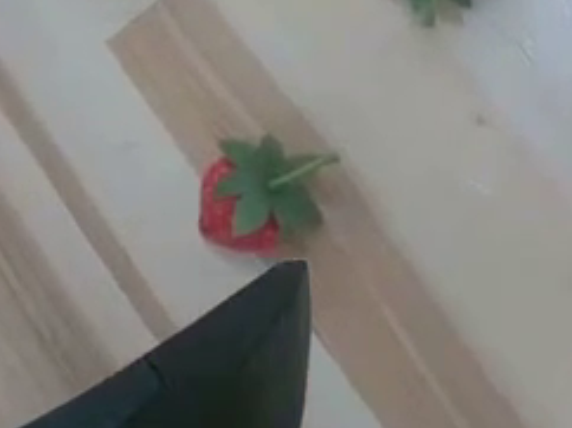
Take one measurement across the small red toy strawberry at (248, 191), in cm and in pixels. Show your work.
Real span ~ 3.6 cm
Endpoints: (205, 179), (317, 211)
Apparent span = sqrt((317 - 205)**2 + (211 - 179)**2) = 116 px
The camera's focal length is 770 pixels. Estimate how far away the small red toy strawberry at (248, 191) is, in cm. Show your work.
Depth = focal length * real span / apparent span = 770 * 3.6 / 116 = 23.9 cm
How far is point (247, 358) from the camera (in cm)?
7.5
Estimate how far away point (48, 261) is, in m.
0.260
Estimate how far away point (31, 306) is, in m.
0.260
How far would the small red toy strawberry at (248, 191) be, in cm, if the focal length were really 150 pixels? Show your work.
Depth = focal length * real span / apparent span = 150 * 3.6 / 116 = 4.7 cm
